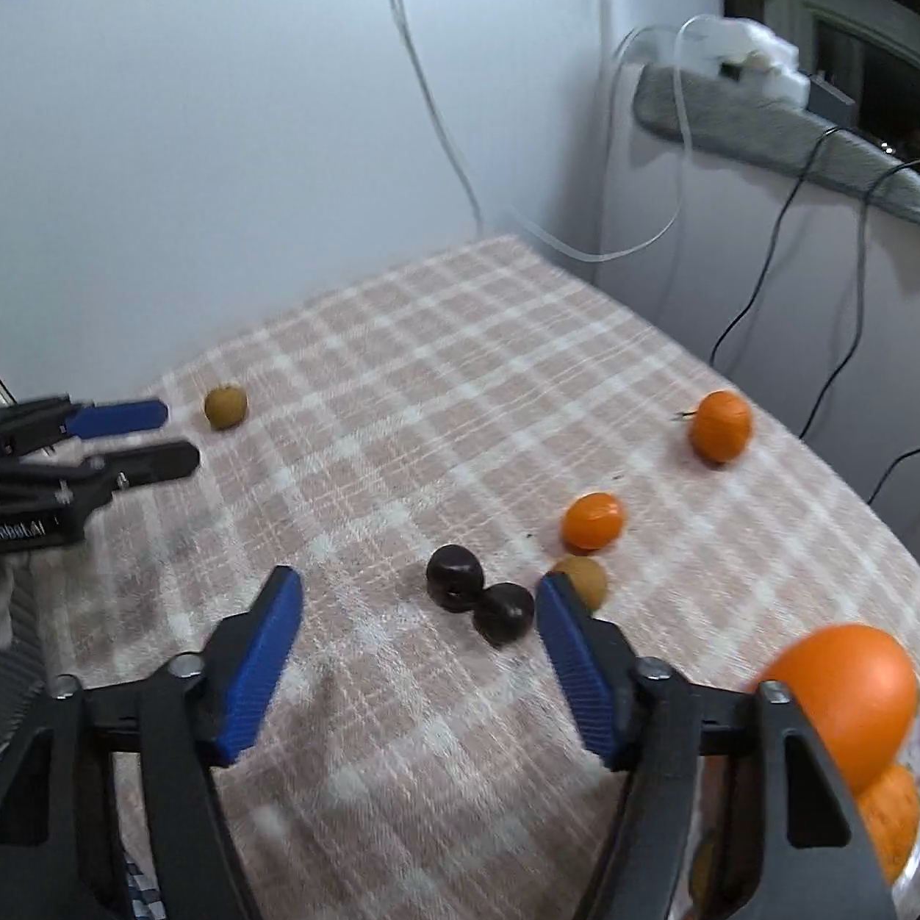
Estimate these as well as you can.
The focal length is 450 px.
Input: Planning a pinch grasp on the dark fruit at <453, 569>: how wide is it?
Output: 2.4 centimetres
Input: Measure how far the dark fruit at <453, 569> and the green-brown fruit at <588, 576> are from each other.
Output: 5.3 centimetres
Input: Camera distance of the green-brown fruit at <588, 576>?
Output: 16.3 centimetres
